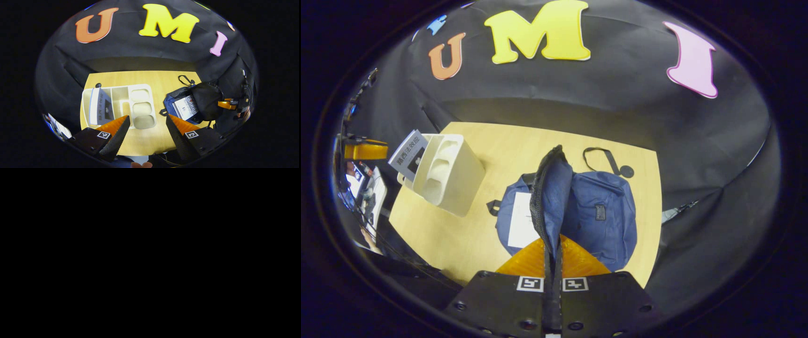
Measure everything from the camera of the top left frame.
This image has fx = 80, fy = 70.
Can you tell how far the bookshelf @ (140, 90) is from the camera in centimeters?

Roughly 34.3 cm

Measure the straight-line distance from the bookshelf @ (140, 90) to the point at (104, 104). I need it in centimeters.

Roughly 18.8 cm

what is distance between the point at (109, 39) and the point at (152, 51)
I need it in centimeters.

Roughly 31.4 cm

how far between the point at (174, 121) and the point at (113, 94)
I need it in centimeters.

Roughly 35.3 cm

